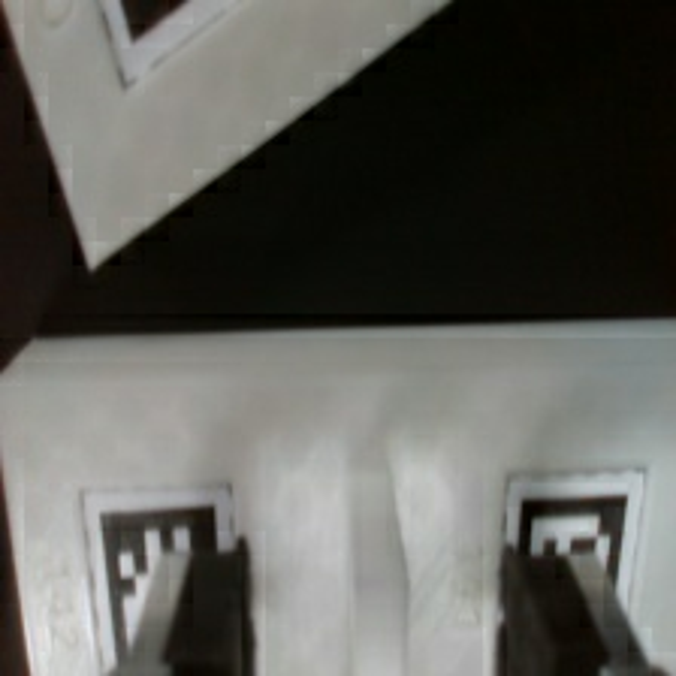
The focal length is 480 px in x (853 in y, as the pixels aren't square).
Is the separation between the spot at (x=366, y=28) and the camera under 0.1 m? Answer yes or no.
yes
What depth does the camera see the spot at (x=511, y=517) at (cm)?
8 cm
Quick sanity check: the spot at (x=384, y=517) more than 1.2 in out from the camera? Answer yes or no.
yes
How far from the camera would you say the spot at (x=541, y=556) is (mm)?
79 mm
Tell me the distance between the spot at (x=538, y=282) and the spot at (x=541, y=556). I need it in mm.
30 mm
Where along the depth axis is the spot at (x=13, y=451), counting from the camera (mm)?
81 mm
